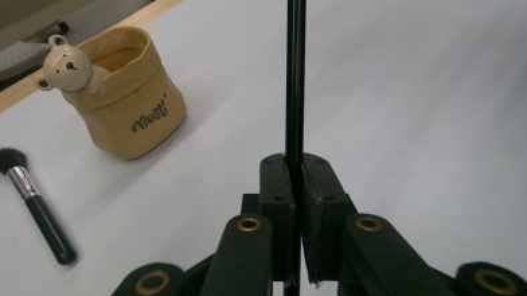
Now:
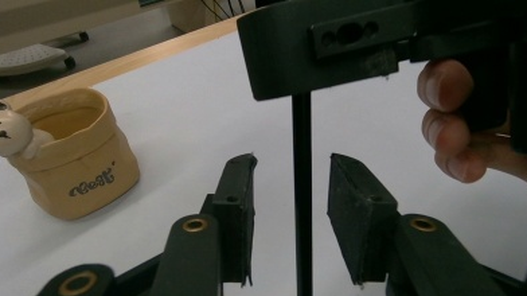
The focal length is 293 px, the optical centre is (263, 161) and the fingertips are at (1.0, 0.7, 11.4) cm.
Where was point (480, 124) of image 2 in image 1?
out of view
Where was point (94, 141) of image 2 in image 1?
[147, 71]
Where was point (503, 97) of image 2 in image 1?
out of view
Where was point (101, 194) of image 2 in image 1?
[159, 128]
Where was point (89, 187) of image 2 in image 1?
[148, 121]
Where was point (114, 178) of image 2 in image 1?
[168, 111]
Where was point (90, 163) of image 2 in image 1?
[146, 95]
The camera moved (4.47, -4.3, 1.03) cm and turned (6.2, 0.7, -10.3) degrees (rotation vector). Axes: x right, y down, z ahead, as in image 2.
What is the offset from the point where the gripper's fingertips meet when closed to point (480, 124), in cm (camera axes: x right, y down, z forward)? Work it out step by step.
Match in image 1: out of view, so can't triangulate
Estimated depth ≈ 14.9 cm
Right of the camera ≈ 11.2 cm
Down from the camera ≈ -1.9 cm
Offset = (right, down, depth) − fingertips = (11.2, -1.9, 14.9) − (1.0, 0.7, 11.4) = (10.2, -2.6, 3.5) cm
Is that point where the fingertips would close? no
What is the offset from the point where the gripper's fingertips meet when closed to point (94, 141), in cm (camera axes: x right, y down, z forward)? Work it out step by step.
Match in image 1: (147, 71)
Lens distortion: small
Without the rotation = (147, 71) rotated by (-6.2, -0.7, 10.3) degrees = (161, 85)
Parallax in x = 161 − 94 = 67 px
Pixels from centre = 161 − 263 = -102 px
Depth = (focal length × move right − pixels from centre × move ahead) / parallax = (293 × 4.47 − (-102) × 1.03) / 67 = (1309.71 − (-105.06)) / 67 = 1414.77 / 67 = 21.1 cm
Right of the camera = (x − centre x) × depth / focal length = (94 − 263) × 21.1 / 293 = -12.2 cm
Down from the camera = (y − centre y) × depth / focal length = (141 − 161) × 21.1 / 293 = -1.4 cm
Offset = (right, down, depth) − fingertips = (-12.2, -1.4, 21.1) − (1.0, 0.7, 11.4) = (-13.2, -2.1, 9.7) cm
Is that point where the fingertips would close? no
